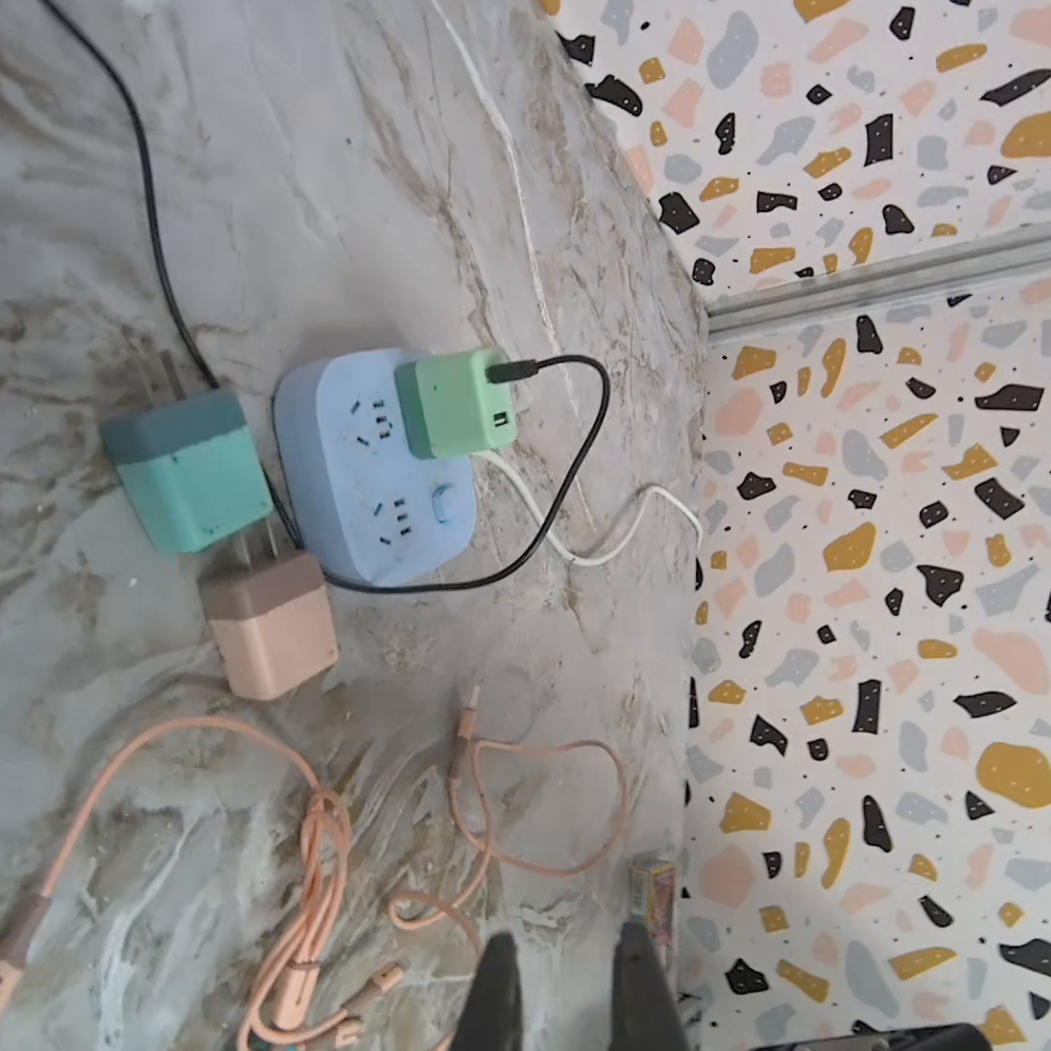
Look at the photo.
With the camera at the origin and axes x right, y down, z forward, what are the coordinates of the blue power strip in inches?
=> (-2.9, -0.9, 12.4)
